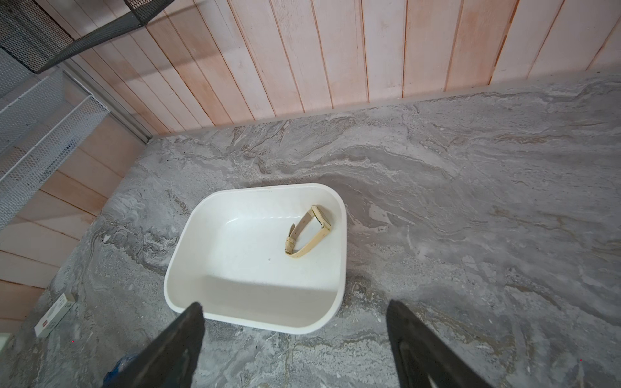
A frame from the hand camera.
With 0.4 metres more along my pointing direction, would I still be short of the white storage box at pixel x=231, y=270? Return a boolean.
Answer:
False
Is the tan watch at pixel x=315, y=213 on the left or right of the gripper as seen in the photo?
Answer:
right
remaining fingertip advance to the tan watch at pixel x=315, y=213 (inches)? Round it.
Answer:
8
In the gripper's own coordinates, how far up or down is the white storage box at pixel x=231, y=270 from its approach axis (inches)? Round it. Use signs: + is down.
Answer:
7
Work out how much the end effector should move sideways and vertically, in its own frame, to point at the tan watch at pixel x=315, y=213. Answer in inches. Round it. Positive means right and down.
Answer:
1, 3
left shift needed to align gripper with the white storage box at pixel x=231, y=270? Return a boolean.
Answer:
True
